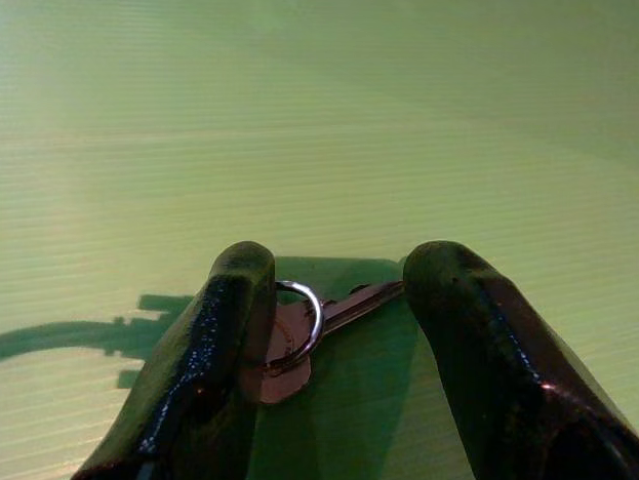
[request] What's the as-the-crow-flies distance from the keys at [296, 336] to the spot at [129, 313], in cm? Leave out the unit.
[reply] 4
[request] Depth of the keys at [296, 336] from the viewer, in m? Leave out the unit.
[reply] 0.10
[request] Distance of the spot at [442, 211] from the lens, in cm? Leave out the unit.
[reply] 12
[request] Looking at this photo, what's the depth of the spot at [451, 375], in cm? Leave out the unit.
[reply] 8
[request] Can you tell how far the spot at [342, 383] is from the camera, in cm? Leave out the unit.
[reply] 9
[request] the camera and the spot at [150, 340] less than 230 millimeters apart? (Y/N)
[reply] Y
